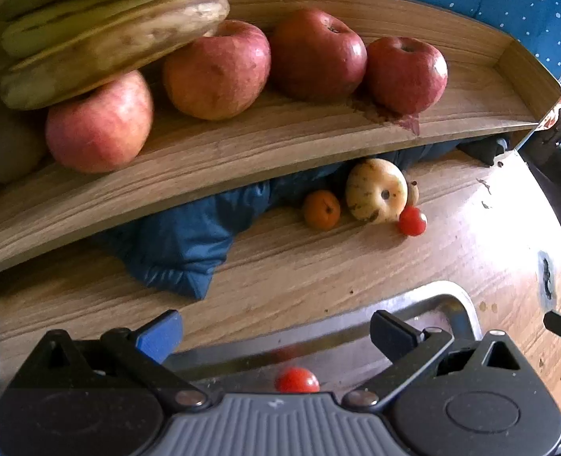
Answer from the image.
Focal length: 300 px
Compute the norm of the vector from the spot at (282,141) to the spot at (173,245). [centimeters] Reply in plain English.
The straight-line distance between the spot at (282,141) and the spot at (173,245) is 9.1 centimeters.
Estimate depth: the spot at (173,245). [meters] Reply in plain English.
Relative to the camera, the spot at (173,245) sits at a depth of 0.171 meters.
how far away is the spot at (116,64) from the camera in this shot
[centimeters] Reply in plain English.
Relative to the camera, the spot at (116,64) sits at a depth of 9.4 centimeters.
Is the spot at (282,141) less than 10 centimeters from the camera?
No.
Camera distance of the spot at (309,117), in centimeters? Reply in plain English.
Measured from the camera, the spot at (309,117) is 18.6 centimeters away.
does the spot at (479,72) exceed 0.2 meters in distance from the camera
Yes.
